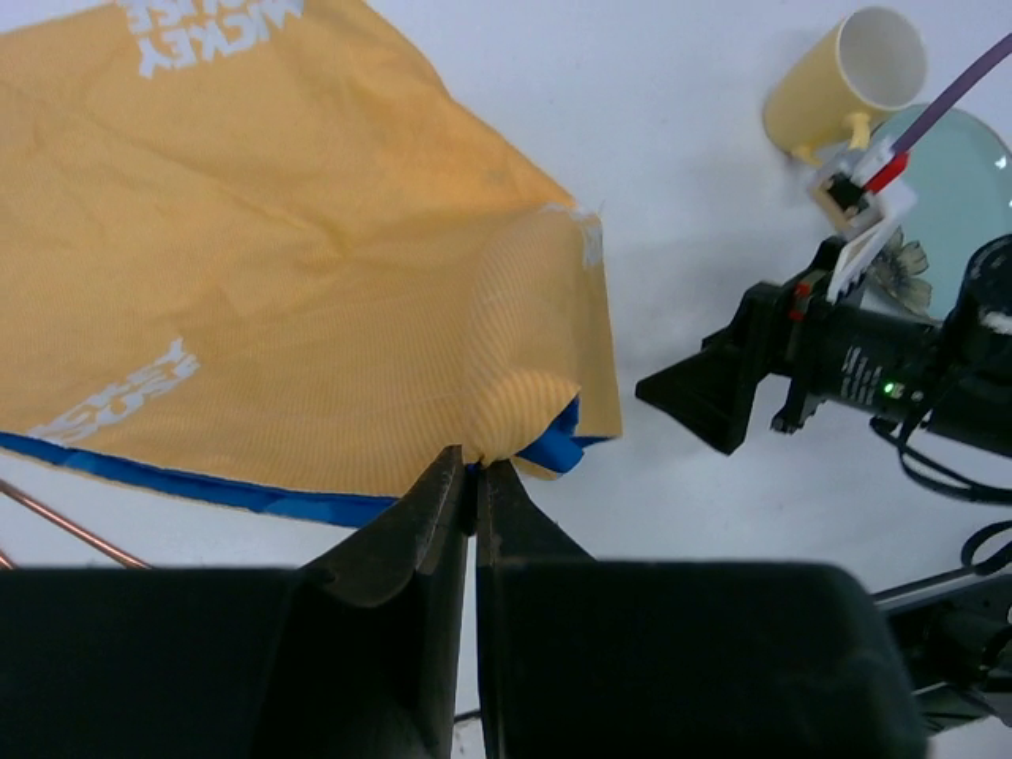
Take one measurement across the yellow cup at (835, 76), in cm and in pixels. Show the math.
True span ≈ 7.4 cm
Edges: (810, 51), (878, 119)
Apparent span = sqrt((878 - 810)^2 + (119 - 51)^2) = 96 px
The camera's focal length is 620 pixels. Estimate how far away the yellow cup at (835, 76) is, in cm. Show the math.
Depth = focal length * true span / apparent span = 620 * 7.4 / 96 = 47.8 cm
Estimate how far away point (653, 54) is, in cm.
51.7
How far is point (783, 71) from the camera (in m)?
0.54
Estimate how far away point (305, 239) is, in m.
0.40
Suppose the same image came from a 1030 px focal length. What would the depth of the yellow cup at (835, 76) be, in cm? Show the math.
Depth = focal length * true span / apparent span = 1030 * 7.4 / 96 = 79.4 cm
